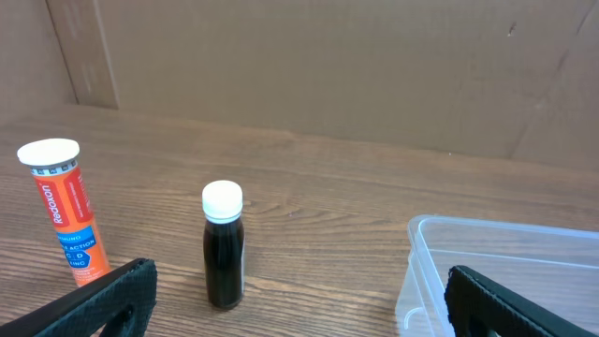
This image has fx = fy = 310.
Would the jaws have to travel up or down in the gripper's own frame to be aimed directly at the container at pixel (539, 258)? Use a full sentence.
In the gripper frame, the vertical direction toward the container at pixel (539, 258) is down.
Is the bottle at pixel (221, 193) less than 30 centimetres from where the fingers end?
yes
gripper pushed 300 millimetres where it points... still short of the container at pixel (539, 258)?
no
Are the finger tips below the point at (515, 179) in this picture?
Yes.
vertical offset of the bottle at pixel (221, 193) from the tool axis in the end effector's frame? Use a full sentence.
In the gripper's own frame, the vertical correction needed to align with the bottle at pixel (221, 193) is 4.5 centimetres down.
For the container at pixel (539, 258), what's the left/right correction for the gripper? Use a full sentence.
Measured left/right from the fingertips, the container at pixel (539, 258) sits 20.5 centimetres to the right.
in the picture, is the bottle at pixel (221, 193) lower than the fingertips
No.
